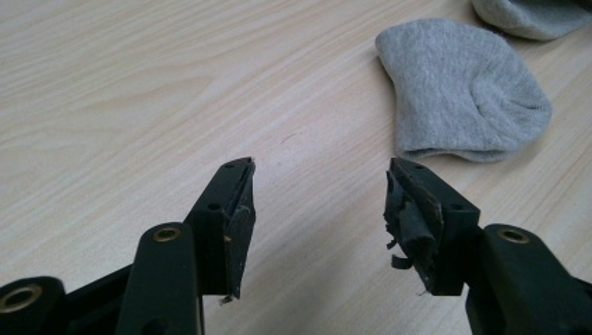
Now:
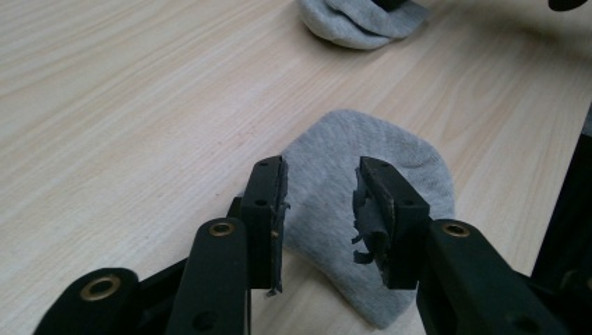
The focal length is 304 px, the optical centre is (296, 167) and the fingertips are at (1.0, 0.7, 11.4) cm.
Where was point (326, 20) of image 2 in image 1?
[512, 7]
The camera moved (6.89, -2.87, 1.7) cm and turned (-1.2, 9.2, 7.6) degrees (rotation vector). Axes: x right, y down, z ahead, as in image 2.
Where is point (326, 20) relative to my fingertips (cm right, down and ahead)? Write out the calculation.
Match in image 1: (512, 7)
Lens distortion: small
Without the rotation = (512, 7) rotated by (1.2, -9.2, -7.6) degrees = (427, -9)
Disparity in x = 427 - 326 = 101 px
Pixels from centre = 427 - 296 = 131 px
Depth = (focal length × move right - pixels from centre × move ahead) / disparity = (304 × 6.89 - 131 × 1.7) / 101 = (2094.56 - 222.7) / 101 = 1871.86 / 101 = 18.5 cm
Right of the camera = (x - centre x) × depth / focal length = (326 - 296) × 18.5 / 304 = 1.8 cm
Down from the camera = (y - centre y) × depth / focal length = (20 - 167) × 18.5 / 304 = -8.9 cm
Offset = (right, down, depth) - fingertips = (1.8, -8.9, 18.5) - (1.0, 0.7, 11.4) = (0.8, -9.6, 7.1) cm
Between the fingers? no
